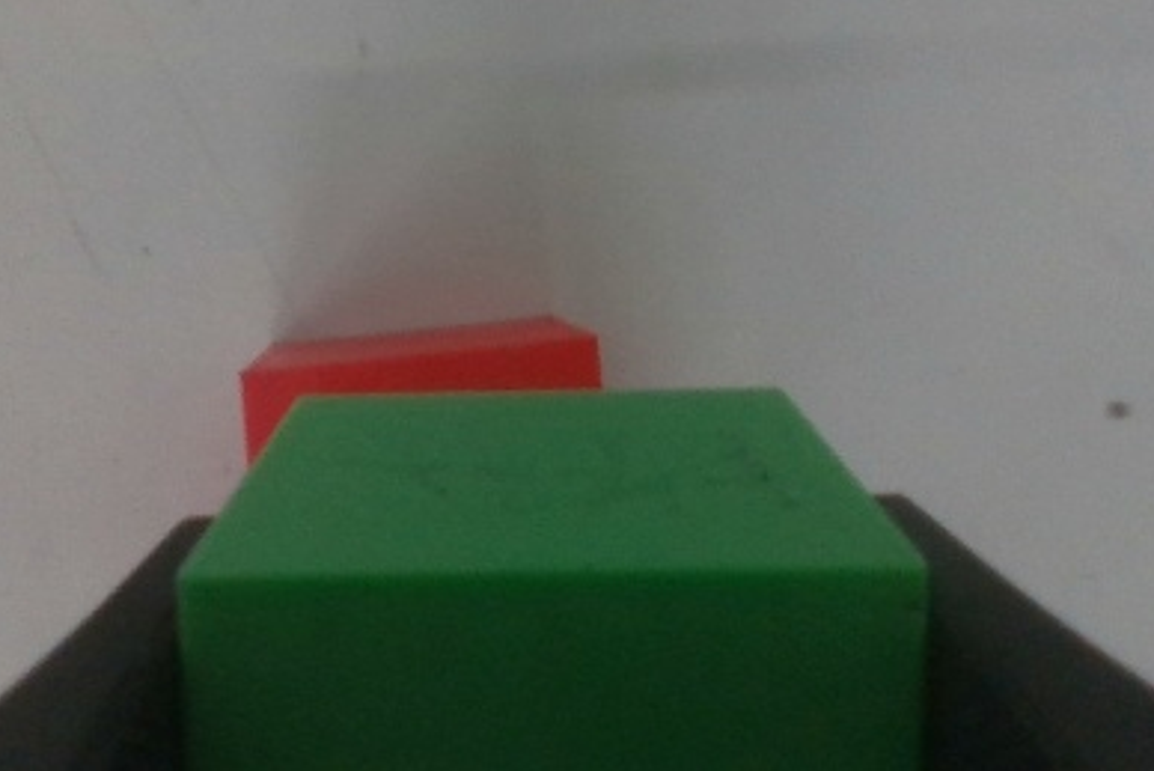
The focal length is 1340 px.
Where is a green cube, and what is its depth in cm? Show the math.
Pixel: (569, 593)
Endpoints: (179, 595), (926, 595)
Size in pixels = 926 - 179 = 747 px
True size ≈ 5.4 cm
Distance from the camera = focal length * true size / size in pixels = 1340 * 5.4 / 747 = 9.7 cm
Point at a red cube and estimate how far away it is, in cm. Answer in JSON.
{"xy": [510, 355], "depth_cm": 20.7}
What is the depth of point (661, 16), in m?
0.244
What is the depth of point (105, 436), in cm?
23.1
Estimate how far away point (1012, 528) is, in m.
0.249
